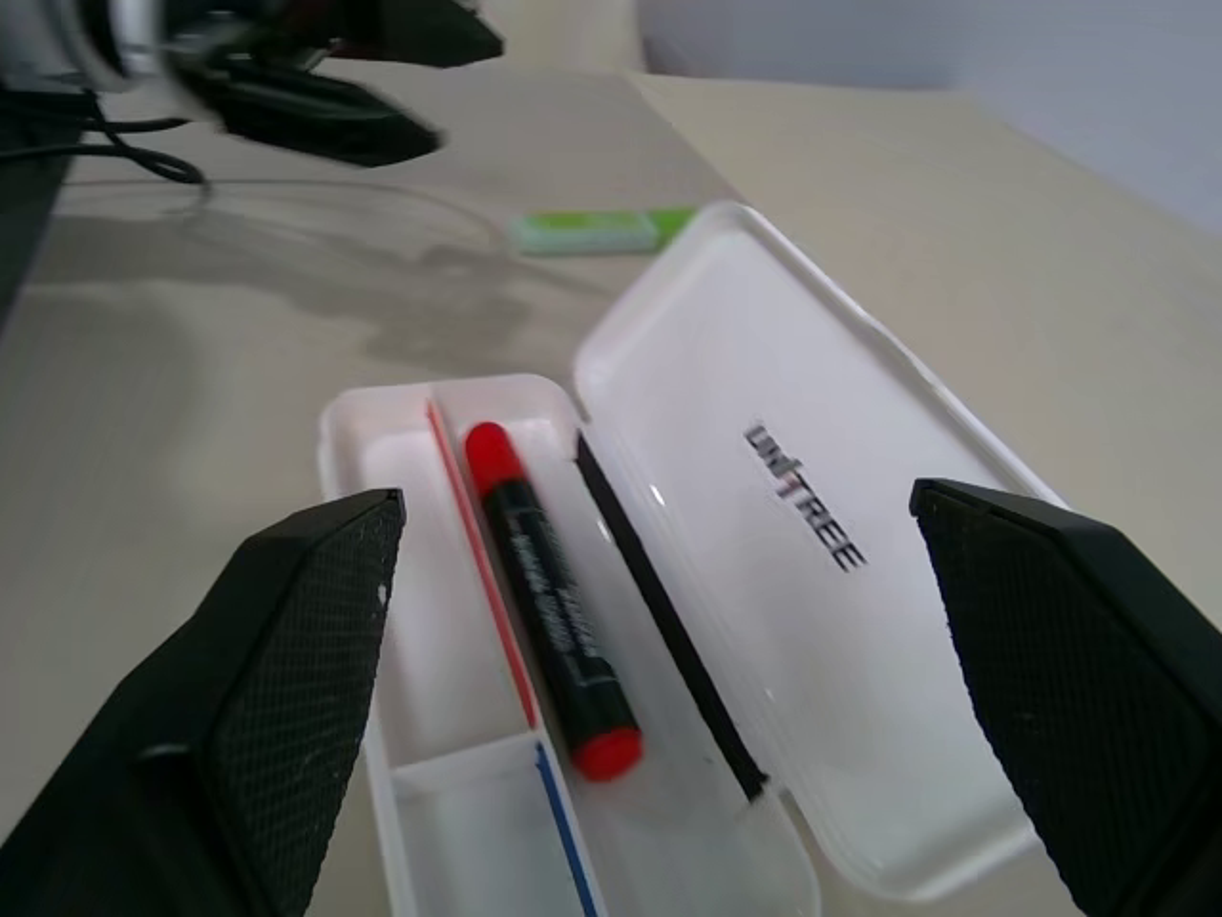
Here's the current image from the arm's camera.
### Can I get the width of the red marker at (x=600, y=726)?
It measures about 1.7 centimetres.

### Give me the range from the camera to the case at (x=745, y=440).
22.2 centimetres or so.

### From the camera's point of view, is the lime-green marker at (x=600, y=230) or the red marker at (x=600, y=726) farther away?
It would be the lime-green marker.

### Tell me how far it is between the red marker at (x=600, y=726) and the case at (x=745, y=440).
9.1 centimetres or so.

